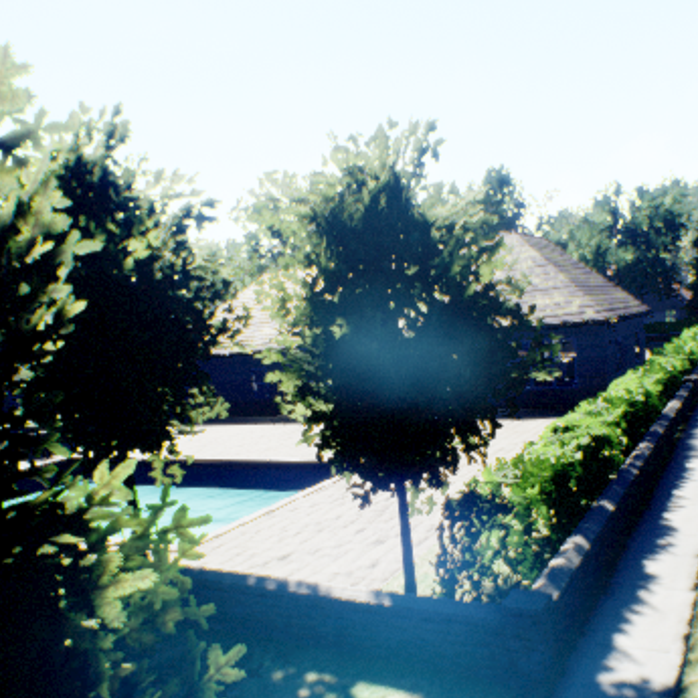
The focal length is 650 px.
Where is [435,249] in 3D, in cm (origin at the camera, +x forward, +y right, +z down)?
(846, 113, -120)

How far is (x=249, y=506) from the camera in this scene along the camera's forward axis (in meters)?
22.3

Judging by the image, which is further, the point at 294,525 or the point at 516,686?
the point at 294,525

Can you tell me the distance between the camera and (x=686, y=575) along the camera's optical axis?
8638 mm

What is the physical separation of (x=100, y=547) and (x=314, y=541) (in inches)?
341

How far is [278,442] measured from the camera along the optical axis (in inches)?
1001

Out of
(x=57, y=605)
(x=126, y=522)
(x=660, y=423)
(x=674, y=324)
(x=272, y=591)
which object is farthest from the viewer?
(x=674, y=324)

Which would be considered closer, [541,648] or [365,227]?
[541,648]

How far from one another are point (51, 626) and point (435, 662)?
16.5 ft

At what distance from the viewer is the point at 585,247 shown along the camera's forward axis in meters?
61.3

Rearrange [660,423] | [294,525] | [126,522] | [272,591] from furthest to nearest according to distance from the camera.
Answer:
[660,423]
[294,525]
[272,591]
[126,522]

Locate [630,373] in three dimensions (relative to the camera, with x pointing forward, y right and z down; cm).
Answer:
(2049, 916, 86)

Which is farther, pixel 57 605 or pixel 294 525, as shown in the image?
pixel 294 525

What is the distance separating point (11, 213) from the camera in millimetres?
4883

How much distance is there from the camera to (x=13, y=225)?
16.2 feet

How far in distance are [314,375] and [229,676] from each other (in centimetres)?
433

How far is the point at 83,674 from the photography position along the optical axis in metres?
4.56

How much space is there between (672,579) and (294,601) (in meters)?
5.36

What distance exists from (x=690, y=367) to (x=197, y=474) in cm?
2141

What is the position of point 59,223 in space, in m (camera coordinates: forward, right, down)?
(4.58, -1.89, -0.78)

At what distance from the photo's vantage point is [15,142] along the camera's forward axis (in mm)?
4631

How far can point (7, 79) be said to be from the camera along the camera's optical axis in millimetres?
4444

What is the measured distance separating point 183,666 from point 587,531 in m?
5.90
